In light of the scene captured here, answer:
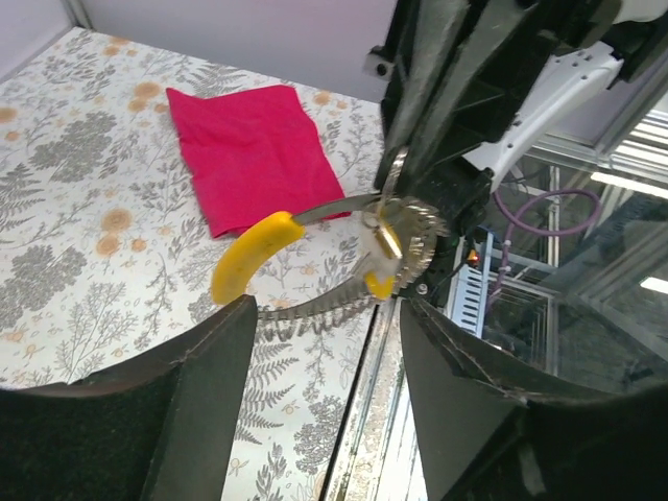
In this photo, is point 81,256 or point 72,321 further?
point 81,256

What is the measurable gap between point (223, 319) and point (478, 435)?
73mm

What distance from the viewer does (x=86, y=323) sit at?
0.469 meters

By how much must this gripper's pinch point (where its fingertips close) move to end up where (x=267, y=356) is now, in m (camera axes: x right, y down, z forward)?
(-0.075, 0.097, 0.316)

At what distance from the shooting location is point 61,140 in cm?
61.7

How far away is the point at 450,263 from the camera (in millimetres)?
535

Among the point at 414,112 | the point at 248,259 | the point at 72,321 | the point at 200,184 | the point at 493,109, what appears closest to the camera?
the point at 414,112

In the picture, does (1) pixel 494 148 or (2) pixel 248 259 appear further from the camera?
(1) pixel 494 148

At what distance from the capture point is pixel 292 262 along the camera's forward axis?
0.533 m

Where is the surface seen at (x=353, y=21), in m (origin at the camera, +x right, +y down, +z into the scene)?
(0.028, -0.387, 0.665)

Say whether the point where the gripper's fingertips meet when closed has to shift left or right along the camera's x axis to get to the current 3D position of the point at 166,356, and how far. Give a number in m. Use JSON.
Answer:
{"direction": "left", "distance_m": 0.034}

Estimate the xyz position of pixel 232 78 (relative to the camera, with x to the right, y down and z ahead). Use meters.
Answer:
(-0.188, -0.318, 0.726)

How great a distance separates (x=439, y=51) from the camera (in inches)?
5.52

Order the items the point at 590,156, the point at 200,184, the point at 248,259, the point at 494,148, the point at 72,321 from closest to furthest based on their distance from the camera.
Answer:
the point at 248,259 → the point at 494,148 → the point at 72,321 → the point at 200,184 → the point at 590,156

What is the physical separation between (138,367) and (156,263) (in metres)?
0.476

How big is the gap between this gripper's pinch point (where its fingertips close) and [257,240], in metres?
0.037

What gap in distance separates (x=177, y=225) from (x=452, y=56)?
482mm

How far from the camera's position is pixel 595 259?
62.6 centimetres

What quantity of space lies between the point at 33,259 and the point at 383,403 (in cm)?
46.7

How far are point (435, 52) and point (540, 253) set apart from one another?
0.608m

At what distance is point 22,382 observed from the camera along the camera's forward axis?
0.429 m

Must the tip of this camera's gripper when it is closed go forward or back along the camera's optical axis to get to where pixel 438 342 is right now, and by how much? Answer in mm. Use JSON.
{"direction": "back", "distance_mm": 49}

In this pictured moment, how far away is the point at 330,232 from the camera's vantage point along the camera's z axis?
564 mm

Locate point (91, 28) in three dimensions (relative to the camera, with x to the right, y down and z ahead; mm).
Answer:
(-499, -462, 815)

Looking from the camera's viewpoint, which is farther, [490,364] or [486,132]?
[486,132]

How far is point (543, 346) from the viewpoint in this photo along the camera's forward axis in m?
0.593

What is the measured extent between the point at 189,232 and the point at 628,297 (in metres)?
0.634
